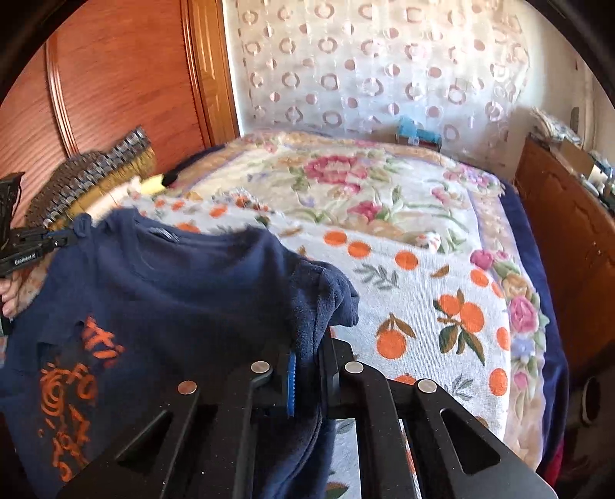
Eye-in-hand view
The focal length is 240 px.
Input: Determine the distance from the point at <114, 380> to the point at <311, 213>. (in mm) Leave out the unit.
Output: 601
Input: Estimate the depth separation of the point at <114, 380> relative to the point at <331, 363>. (in mm) Leave out the unit.
Output: 38
Input: From where the camera stands, is the point at <246, 371> or the point at <453, 93> closer?
Output: point at <246, 371>
Input: Is the point at <244, 87> out past 680 millimetres from the camera?
Output: yes
Input: Out of the point at <311, 346> and the point at <311, 213>, which one is the farther away?
Output: point at <311, 213>
Input: I need the actual distance from the point at <244, 87> to the point at <331, 363>, not the on-screen one. (in mm) Leave out the unit.
Output: 2228
